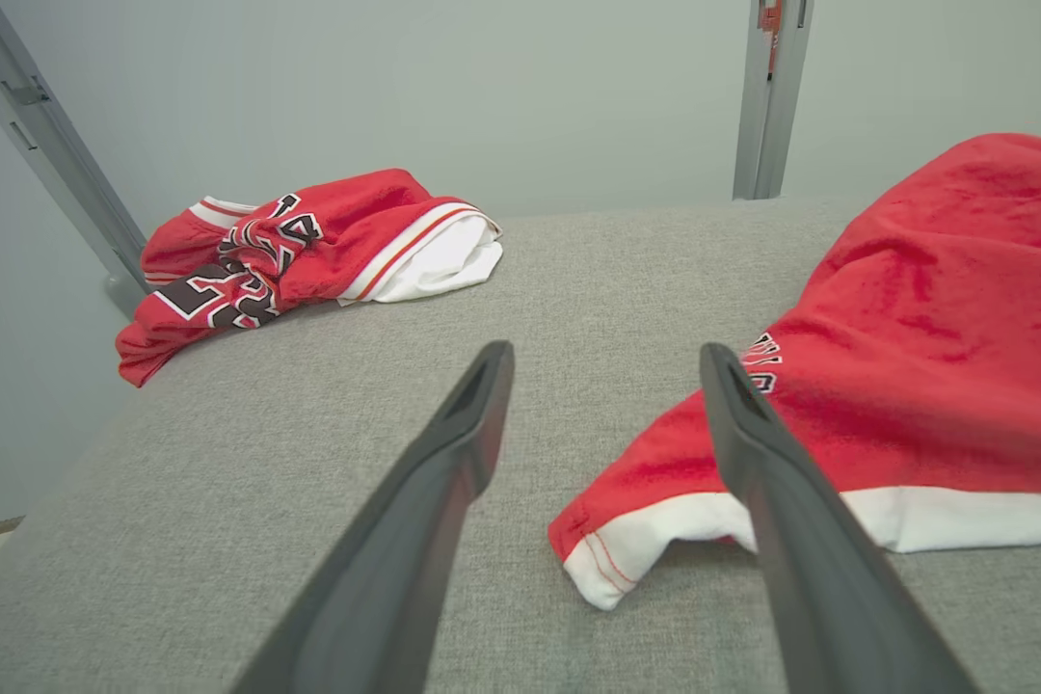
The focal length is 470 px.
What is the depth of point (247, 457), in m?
0.23
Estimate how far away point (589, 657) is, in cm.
15.3
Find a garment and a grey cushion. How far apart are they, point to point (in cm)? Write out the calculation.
Garment: pixel (359, 239), depth ≈ 31.6 cm
Grey cushion: pixel (145, 576), depth ≈ 18.5 cm
Offset across the image ≈ 16.7 cm
Depth offset = 31.6 - 18.5 = 13.1 cm
Total distance = √(offset across the image² + depth offset²) = √(16.7² + 13.1²) = 21.2 cm
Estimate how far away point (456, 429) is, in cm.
7.9
